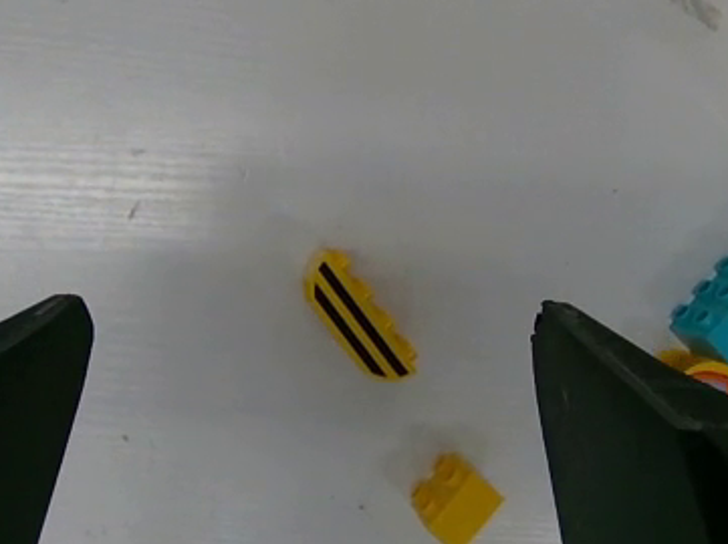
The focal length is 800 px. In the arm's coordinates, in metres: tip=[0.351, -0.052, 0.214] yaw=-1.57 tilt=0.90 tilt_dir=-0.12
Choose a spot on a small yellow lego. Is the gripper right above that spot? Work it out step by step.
Small yellow lego: pixel (454, 502)
Going straight down, the gripper lands at: (251, 270)
Offset right in the picture: about 0.084 m
Offset up in the picture: about -0.097 m
Picture right, in the arm's axes = (cos(yaw), sin(yaw)) = (cos(-1.57), sin(-1.57)) = (0.001, -1.000)
Picture up, in the arm's axes = (-sin(yaw), cos(yaw)) = (1.000, 0.001)
Move = offset right * picture right + offset up * picture up = 0.084 * (0.001, -1.000) + (-0.097) * (1.000, 0.001) = (-0.097, -0.084) m
Goal = tip + move = (0.351, -0.052) + (-0.097, -0.084) = (0.254, -0.136) m
Length of the move = sqrt((-0.097)^2 + (-0.084)^2) = 0.128 m
Lined up (within 0.02 m)? 0.128 >= 0.02, so no
